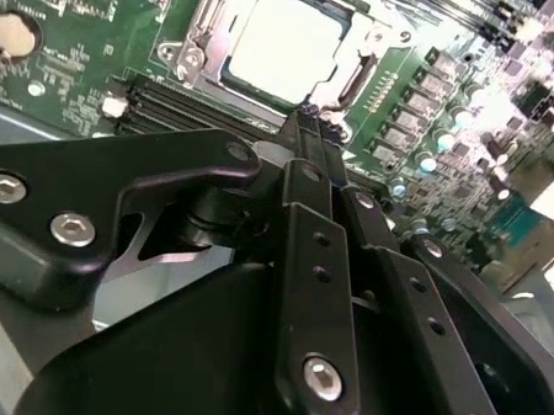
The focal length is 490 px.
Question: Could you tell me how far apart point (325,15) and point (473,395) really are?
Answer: 6.7 in

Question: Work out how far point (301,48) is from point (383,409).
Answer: 6.7 in

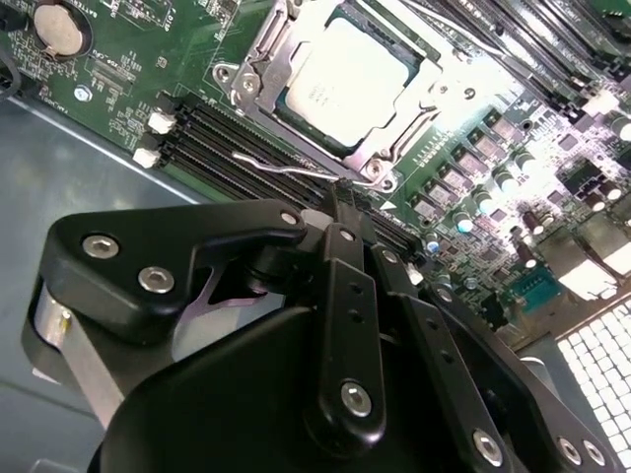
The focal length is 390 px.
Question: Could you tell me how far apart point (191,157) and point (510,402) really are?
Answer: 6.8 in

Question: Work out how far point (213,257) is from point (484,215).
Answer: 6.3 in

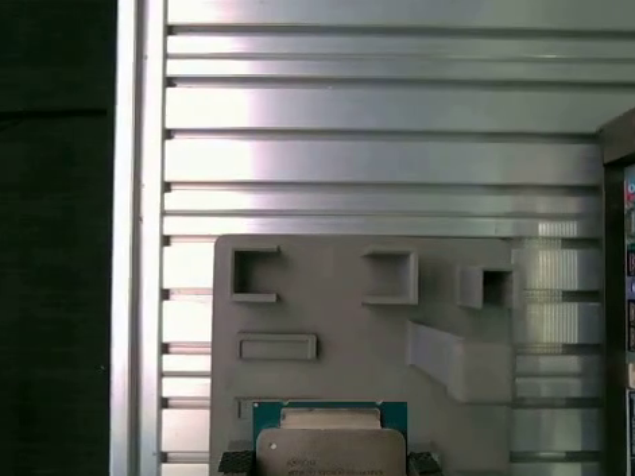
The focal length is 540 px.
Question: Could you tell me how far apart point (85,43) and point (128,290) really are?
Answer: 41.9 in

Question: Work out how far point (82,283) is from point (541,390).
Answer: 41.7 in

